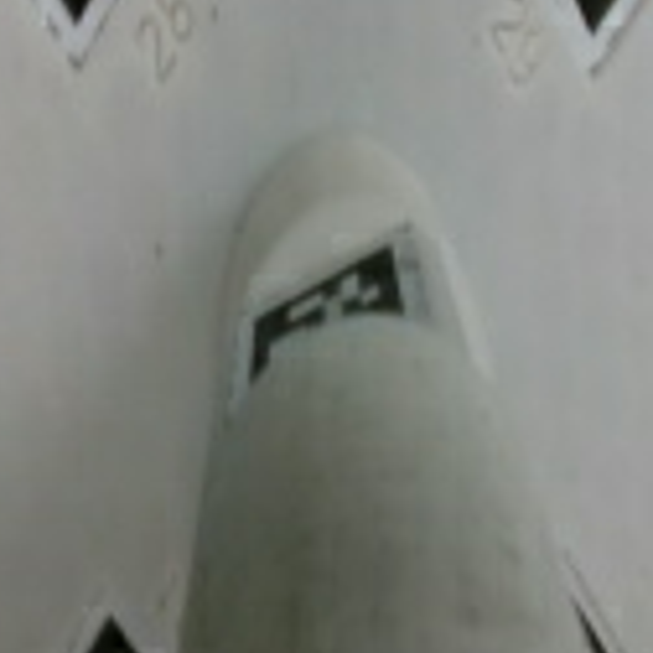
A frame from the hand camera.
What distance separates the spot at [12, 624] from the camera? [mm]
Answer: Approximately 158 mm
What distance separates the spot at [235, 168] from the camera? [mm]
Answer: Approximately 147 mm
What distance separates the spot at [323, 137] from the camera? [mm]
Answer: Approximately 147 mm
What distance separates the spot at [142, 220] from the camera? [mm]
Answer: Approximately 147 mm
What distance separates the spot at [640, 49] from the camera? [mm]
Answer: Approximately 150 mm
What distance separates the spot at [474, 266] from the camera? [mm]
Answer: Approximately 155 mm
